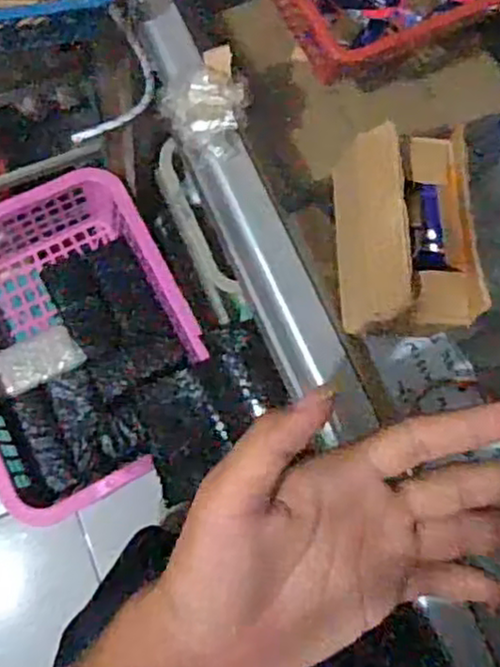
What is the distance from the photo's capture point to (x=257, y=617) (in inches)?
11.52

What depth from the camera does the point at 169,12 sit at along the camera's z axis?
49.0 cm

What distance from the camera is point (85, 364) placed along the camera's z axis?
3.135 feet

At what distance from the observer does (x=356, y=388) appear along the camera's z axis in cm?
48.0

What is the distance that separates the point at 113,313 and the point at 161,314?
69 mm

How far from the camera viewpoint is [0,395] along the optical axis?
3.034 ft

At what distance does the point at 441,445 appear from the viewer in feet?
0.962

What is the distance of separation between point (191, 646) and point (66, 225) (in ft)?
2.667

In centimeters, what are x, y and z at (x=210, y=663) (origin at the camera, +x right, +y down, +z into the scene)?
(-1.8, 12.5, 29.3)

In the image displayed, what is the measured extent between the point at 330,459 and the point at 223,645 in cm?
8.2

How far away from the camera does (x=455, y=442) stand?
291 mm

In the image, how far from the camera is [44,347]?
0.944m

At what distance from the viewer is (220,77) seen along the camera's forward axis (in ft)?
1.539

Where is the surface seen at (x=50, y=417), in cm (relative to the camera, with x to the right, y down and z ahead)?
(-27.4, 10.7, 93.2)

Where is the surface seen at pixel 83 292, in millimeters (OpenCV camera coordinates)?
(-246, -64, 979)
